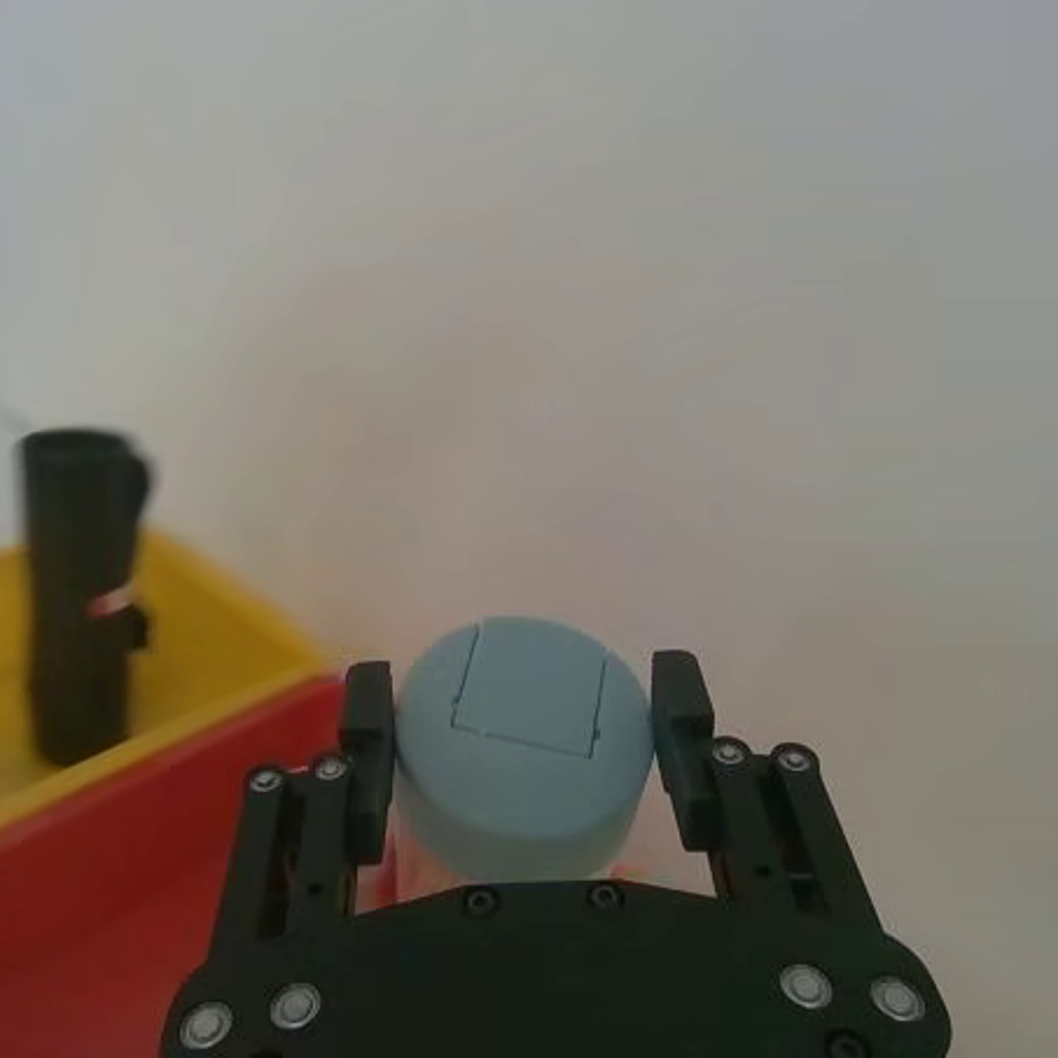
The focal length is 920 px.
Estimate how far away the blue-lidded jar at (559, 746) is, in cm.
16.1
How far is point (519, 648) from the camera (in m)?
0.170
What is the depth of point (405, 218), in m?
0.404
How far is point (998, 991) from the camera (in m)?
0.320
